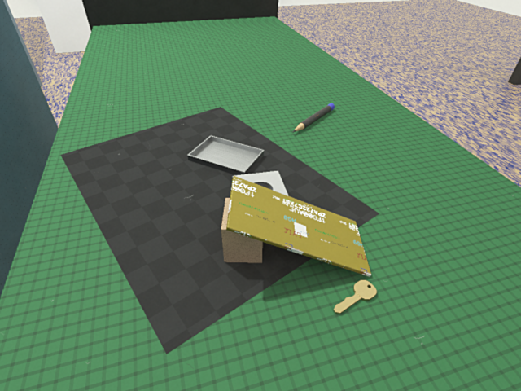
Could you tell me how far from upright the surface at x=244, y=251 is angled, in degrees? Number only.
0

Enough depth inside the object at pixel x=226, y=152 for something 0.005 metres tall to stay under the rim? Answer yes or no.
yes

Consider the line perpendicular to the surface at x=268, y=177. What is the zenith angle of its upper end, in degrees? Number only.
1

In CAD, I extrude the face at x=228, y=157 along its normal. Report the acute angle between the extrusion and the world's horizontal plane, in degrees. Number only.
90

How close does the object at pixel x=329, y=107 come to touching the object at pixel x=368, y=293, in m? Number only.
0.293

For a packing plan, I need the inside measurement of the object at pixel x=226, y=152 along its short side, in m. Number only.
0.060

